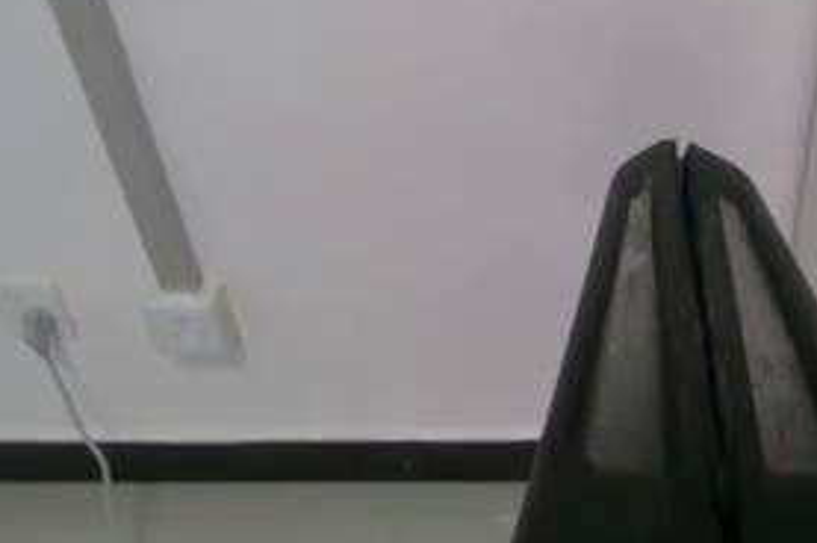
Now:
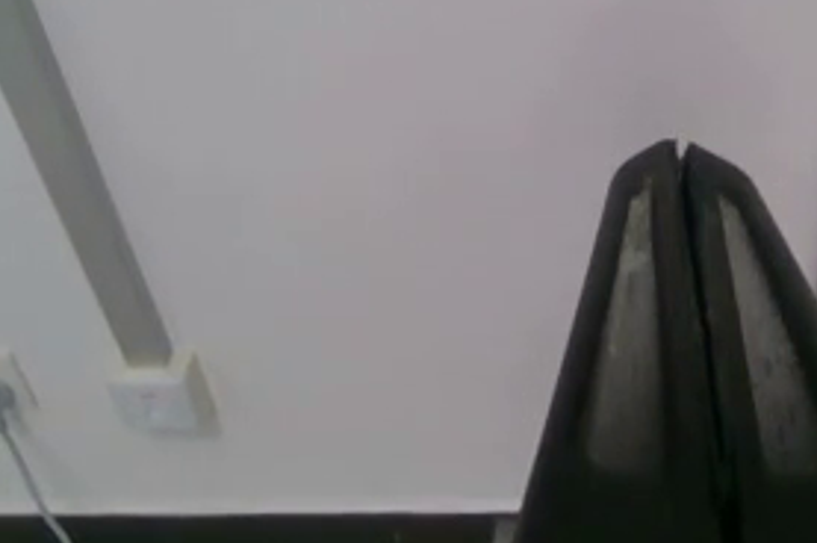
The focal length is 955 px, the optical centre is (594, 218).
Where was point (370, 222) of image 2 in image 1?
[387, 155]
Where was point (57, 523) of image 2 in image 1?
[99, 450]
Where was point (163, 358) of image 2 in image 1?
[195, 284]
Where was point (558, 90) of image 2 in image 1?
[558, 30]
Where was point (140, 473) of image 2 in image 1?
[171, 401]
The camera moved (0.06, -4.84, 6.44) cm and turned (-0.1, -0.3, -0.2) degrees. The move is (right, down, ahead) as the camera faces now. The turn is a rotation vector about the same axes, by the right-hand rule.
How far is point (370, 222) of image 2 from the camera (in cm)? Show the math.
In image 1: (387, 155)
Lens distortion: small
With the camera's turn undone = (387, 155) rotated by (0.1, 0.3, 0.2) degrees = (392, 153)
Disparity in y = 153 - 222 = -69 px
Pixels from centre = 153 - 218 = -65 px
Depth = (focal length × move down - pixels from centre × move ahead) / disparity = (955 × (-4.84) - (-65) × 6.44) / (-69) = (-4622.2 - (-418.6)) / (-69) = -4203.6 / (-69) = 60.9 cm
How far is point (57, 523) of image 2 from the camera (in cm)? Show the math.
In image 1: (99, 450)
Lens distortion: small
With the camera's turn undone = (99, 450) rotated by (0.1, 0.3, 0.2) degrees = (105, 446)
Disparity in y = 446 - 523 = -77 px
Pixels from centre = 446 - 218 = 228 px
Depth = (focal length × move down - pixels from centre × move ahead) / disparity = (955 × (-4.84) - 228 × 6.44) / (-77) = (-4622.2 - 1468.32) / (-77) = -6090.52 / (-77) = 79.1 cm
